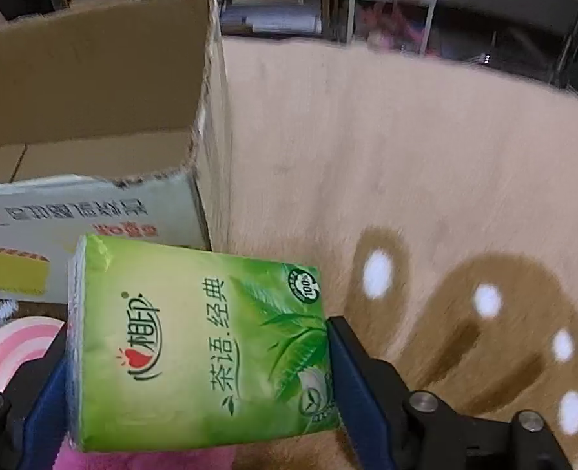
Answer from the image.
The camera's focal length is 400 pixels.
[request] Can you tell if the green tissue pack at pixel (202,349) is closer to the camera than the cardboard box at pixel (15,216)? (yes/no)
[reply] yes
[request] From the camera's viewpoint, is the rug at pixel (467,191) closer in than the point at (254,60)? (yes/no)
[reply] yes
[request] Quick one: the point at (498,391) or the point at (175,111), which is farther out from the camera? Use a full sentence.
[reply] From the camera's viewpoint, the farther of the point at (175,111) and the point at (498,391) is the point at (175,111).
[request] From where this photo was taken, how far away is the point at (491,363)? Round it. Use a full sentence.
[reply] Relative to the camera, the point at (491,363) sits at a depth of 0.20 meters.
